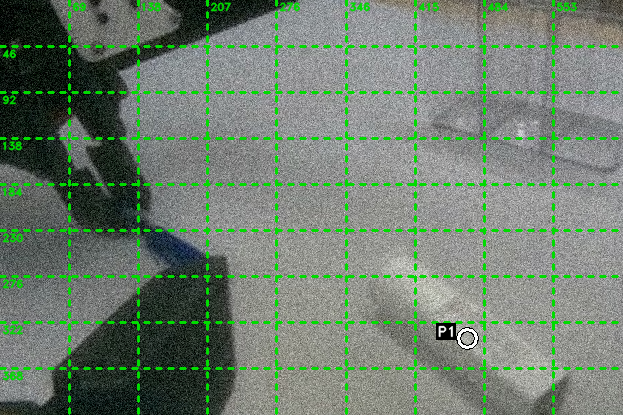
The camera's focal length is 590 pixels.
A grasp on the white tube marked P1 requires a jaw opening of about twenty-five millimetres.
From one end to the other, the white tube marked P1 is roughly eighty-seven millimetres.
